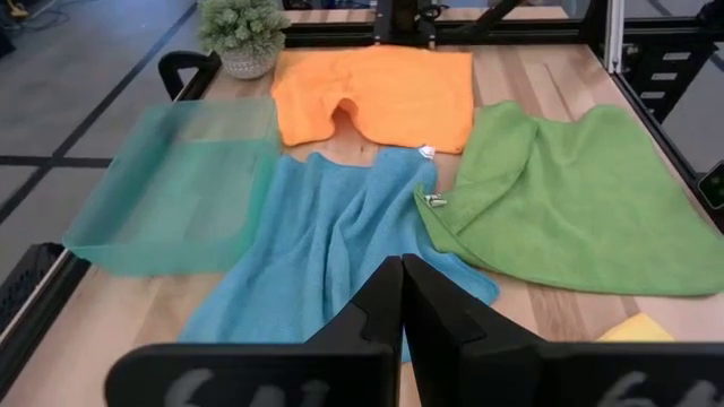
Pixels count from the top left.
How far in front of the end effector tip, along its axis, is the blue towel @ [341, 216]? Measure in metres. 0.298m.
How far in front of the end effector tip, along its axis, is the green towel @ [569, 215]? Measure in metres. 0.314m.
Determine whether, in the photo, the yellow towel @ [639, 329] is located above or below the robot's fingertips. Below.
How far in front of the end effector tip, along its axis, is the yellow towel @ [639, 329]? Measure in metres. 0.186m.
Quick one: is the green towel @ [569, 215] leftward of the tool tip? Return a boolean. False
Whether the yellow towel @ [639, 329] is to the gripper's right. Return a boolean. True
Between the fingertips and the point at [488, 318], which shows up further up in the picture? The fingertips.
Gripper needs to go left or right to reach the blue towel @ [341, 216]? Left.
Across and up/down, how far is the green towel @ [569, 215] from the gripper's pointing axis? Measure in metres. Right: 0.235m, then down: 0.104m.
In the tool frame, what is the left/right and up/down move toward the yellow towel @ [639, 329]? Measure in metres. Right: 0.248m, then down: 0.170m.
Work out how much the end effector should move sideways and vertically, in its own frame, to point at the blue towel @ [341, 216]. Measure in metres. Left: 0.039m, then down: 0.100m.
